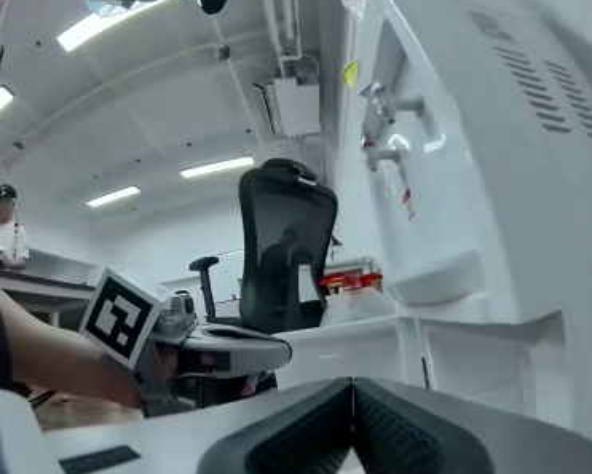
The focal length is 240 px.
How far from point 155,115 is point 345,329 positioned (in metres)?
4.153

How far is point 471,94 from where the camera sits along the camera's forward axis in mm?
148

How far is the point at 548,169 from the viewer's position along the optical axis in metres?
0.123

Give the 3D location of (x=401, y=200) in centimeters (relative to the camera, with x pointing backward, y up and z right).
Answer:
(-35.7, 6.1, 16.5)

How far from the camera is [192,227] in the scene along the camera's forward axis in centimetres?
501.8

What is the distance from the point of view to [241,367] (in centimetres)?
20.0

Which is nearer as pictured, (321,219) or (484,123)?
(484,123)

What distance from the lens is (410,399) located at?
0.236ft

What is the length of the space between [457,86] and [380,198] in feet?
0.868

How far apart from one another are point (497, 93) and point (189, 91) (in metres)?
3.858

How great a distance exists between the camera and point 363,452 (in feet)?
0.263

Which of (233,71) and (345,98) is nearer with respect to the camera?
(345,98)

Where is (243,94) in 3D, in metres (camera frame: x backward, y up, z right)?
(-2.859, 1.743, -0.705)

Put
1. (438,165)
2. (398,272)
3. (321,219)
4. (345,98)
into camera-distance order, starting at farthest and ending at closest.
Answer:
(345,98), (321,219), (398,272), (438,165)

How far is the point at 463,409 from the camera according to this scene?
55 millimetres

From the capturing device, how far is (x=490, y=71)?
15.5 cm

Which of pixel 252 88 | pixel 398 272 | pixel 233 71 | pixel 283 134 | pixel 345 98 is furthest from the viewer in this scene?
pixel 283 134

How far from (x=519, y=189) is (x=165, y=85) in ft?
12.803

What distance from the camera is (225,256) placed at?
455.7 centimetres

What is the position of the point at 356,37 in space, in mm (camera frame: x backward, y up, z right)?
(-1388, 1382, 337)

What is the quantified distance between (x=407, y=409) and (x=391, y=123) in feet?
0.933

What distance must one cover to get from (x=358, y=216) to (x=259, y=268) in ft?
5.358

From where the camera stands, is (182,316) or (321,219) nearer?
(182,316)
